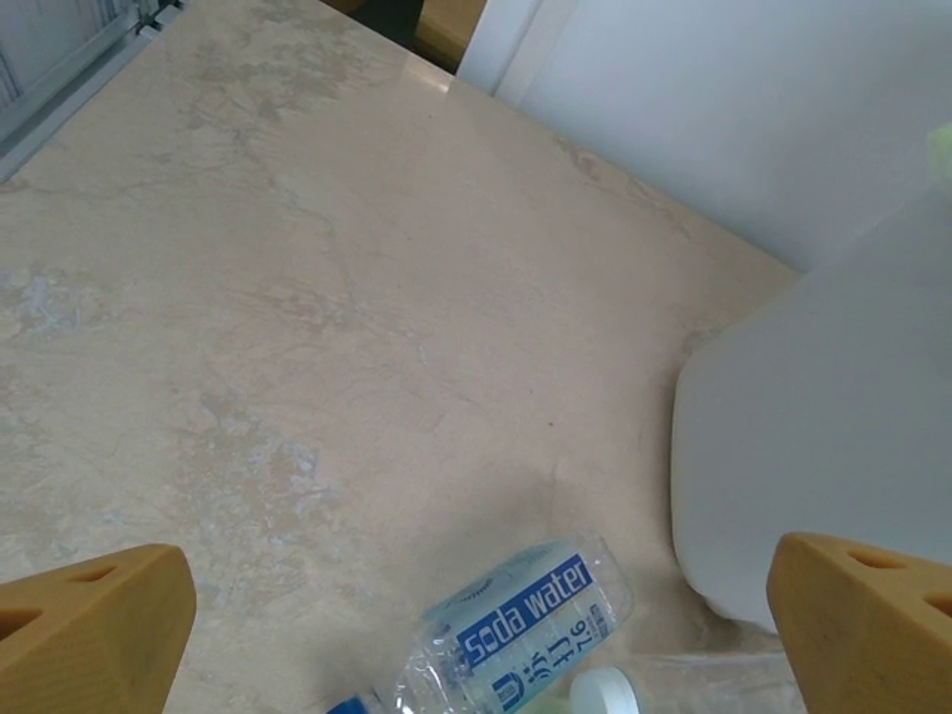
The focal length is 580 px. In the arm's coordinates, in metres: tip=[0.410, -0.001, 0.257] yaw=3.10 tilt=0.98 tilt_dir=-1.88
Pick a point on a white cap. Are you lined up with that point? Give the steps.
White cap: pixel (600, 690)
Spot straight below the gripper: (296, 620)
Gap right in the image: about 0.144 m
Gap up in the image: about -0.030 m
Image right, in the arm's axes = (cos(yaw), sin(yaw)) = (cos(3.10), sin(3.10)) = (-0.999, 0.042)
Image up, in the arm's axes = (-sin(yaw), cos(yaw)) = (-0.042, -0.999)
Move = gap right * image right + gap up * image up = 0.144 * (-0.999, 0.042) + (-0.030) * (-0.042, -0.999) = (-0.143, 0.036) m
New position = tip + move = (0.410, -0.001) + (-0.143, 0.036) = (0.267, 0.035) m
Distance to move = sqrt((-0.143)^2 + 0.036^2) = 0.147 m
Lined up (within 0.02 m)? 0.147 >= 0.02, so no
